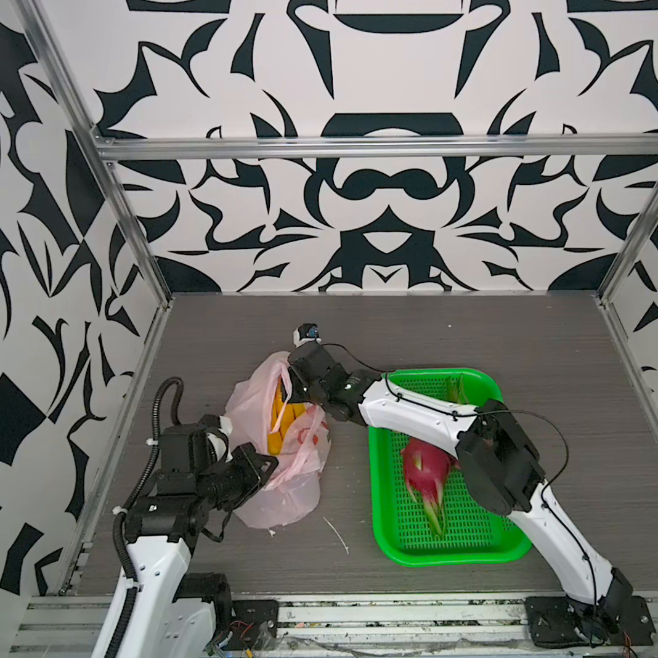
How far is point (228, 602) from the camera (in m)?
0.690
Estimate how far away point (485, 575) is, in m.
0.809
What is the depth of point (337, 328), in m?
1.244
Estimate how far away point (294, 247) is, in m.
1.178
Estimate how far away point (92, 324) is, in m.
0.973
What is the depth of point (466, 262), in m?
1.222
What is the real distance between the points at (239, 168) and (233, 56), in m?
0.220
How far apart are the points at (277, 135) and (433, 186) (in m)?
0.357
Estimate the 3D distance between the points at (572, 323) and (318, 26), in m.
0.894
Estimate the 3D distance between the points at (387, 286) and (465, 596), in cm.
76.4
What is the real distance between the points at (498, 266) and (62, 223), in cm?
99.2
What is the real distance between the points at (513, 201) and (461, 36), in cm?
37.9
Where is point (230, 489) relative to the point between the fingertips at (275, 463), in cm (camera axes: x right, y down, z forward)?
-4.2, 0.6, -12.5
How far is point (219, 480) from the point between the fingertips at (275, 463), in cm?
14.7
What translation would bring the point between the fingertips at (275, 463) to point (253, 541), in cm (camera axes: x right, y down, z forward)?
-4.9, 15.5, 4.5
